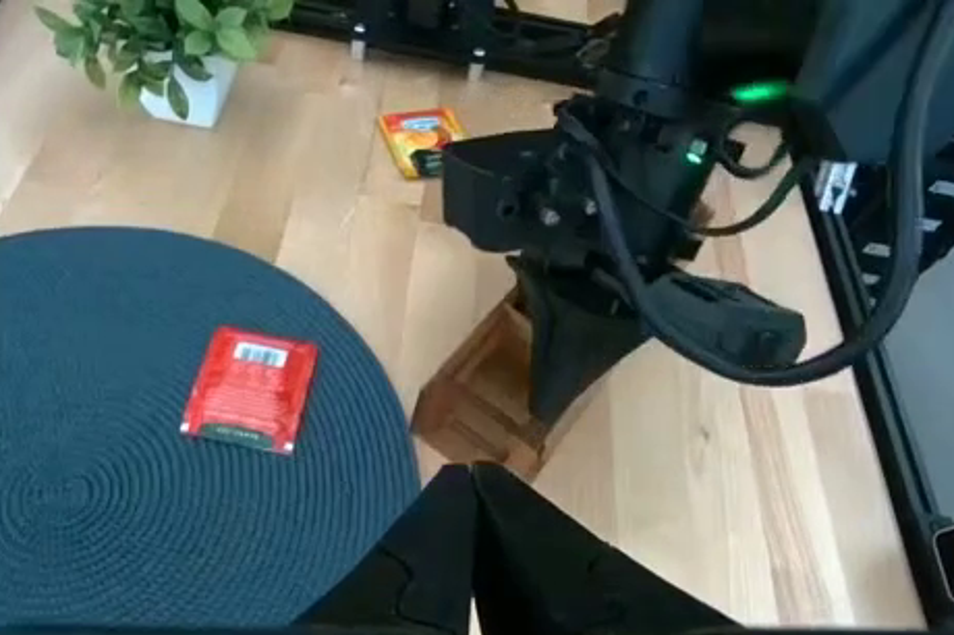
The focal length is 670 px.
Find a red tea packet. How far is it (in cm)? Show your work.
Pixel: (254, 376)
Edges: (197, 378), (305, 400)
Span in pixels = sqrt((305 - 197)**2 + (400 - 378)**2) = 110 px
Actual span ~ 6.6 cm
Distance from the camera = focal length * actual span / span in pixels = 670 * 6.6 / 110 = 40.2 cm
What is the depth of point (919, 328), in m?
1.727
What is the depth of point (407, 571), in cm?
7.0
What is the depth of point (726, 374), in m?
0.233
